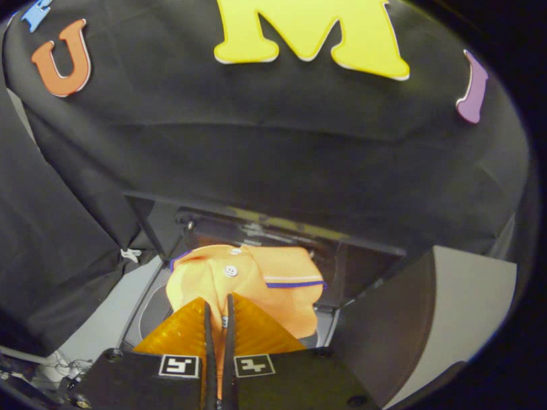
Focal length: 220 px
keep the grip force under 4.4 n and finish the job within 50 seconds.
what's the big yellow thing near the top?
it's a letter m on the dark backdrop.

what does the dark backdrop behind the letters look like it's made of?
black fabric

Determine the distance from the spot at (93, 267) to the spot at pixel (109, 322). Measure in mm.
Approximately 388 mm

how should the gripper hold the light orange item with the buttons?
pinch a fold gently, don't yank it

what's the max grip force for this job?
4.4 n

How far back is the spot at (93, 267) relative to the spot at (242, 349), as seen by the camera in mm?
Approximately 785 mm

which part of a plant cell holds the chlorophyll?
the chloroplasts

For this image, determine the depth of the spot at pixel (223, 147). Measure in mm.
Approximately 526 mm

